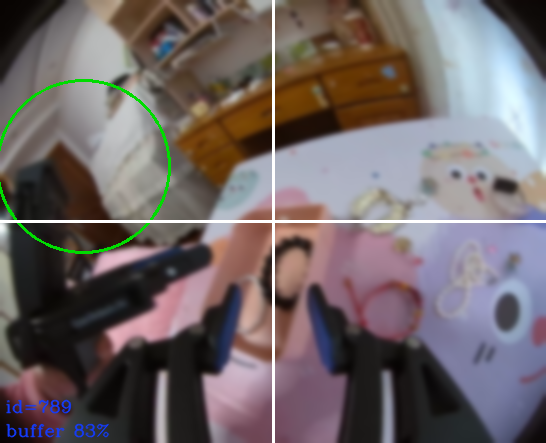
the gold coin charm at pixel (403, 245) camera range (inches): 7.8
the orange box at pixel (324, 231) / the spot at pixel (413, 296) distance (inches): 4.7
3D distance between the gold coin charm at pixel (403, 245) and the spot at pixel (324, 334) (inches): 6.9
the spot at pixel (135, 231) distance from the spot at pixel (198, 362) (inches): 96.6
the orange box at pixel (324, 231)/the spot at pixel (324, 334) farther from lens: orange box at pixel (324, 231)
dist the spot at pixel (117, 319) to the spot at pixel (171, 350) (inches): 1.6
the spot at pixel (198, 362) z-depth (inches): 2.4
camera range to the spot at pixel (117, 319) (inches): 2.9
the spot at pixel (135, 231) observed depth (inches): 77.8
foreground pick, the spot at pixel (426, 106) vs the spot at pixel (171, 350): spot at pixel (171, 350)
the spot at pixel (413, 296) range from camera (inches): 6.6
